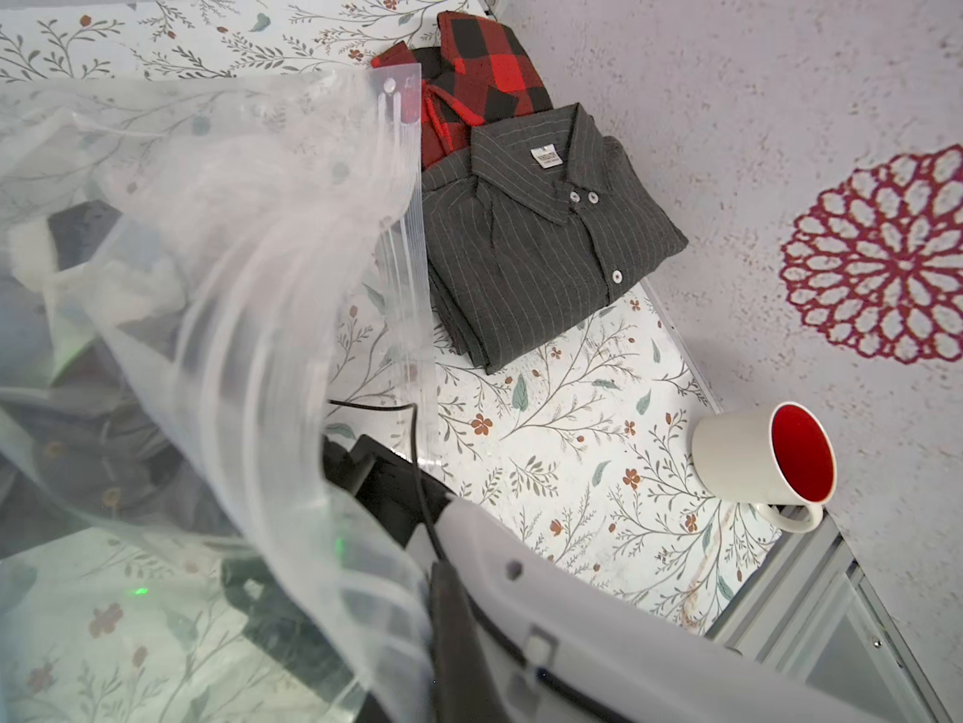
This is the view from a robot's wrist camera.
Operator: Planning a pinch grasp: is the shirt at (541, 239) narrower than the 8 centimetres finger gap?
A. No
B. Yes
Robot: A.
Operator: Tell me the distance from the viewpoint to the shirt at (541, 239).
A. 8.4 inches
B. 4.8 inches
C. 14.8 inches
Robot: C.
